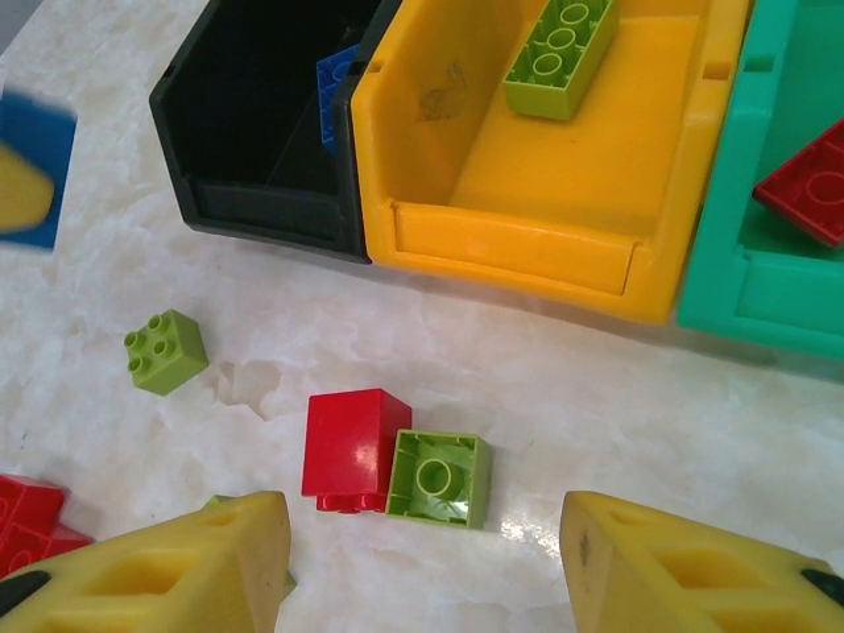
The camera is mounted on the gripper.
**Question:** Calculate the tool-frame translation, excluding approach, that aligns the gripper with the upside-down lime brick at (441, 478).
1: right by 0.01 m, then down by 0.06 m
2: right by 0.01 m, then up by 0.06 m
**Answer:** 1

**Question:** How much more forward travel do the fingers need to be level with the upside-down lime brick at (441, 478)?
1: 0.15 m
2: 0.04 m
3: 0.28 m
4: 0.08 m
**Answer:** 4

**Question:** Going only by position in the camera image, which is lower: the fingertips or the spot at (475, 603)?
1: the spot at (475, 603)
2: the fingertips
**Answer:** 1

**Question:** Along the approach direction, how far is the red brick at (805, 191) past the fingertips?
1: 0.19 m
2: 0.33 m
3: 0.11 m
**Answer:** 3

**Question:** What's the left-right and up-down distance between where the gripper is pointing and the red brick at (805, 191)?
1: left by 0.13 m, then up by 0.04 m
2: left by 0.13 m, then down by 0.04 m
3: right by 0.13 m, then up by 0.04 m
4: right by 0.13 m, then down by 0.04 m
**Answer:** 3

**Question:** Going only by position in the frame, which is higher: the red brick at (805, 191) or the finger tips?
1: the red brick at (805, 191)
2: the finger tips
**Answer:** 1

